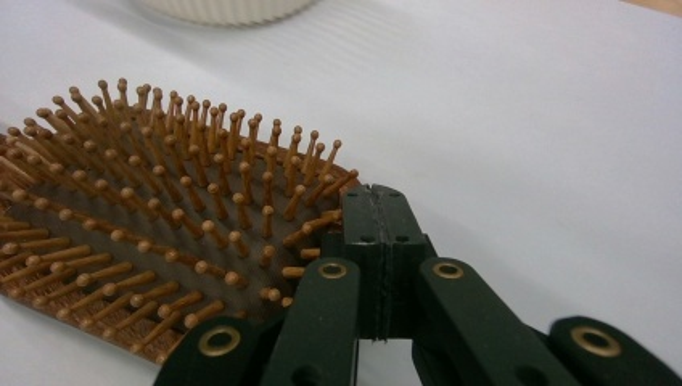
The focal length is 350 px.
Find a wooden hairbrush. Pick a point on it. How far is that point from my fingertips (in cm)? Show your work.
Where the fingertips would meet: pixel (367, 213), depth ~ 11.2 cm
Wooden hairbrush: pixel (169, 213), depth ~ 10.2 cm
Ahead = object depth - fingertip depth = 10.2 - 11.2 = -1.0 cm
Right of the fingertips ~ -5.9 cm
Down from the fingertips ~ -0.1 cm
Distance = sqrt(ahead**2 + right**2 + down**2) = sqrt((-1.0)**2 + (-5.9)**2 + (-0.1)**2) = 6.0 cm
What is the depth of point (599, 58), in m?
0.207
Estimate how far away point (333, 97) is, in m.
0.180
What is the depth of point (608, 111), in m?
0.181
